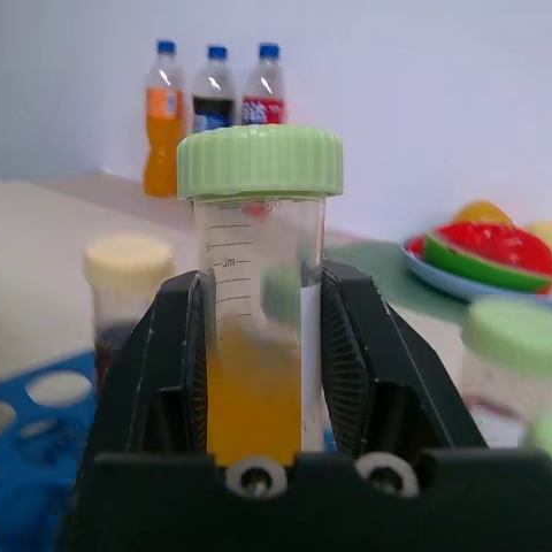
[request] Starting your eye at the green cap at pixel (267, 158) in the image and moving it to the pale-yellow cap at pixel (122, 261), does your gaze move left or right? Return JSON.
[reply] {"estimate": "left"}
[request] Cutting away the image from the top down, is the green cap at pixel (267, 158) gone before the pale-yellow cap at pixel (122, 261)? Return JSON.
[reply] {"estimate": "yes"}
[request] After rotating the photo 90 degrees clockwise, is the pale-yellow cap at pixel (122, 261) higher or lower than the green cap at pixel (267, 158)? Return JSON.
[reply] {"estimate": "higher"}
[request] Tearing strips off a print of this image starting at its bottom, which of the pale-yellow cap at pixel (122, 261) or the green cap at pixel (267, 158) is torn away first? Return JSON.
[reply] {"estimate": "the pale-yellow cap"}
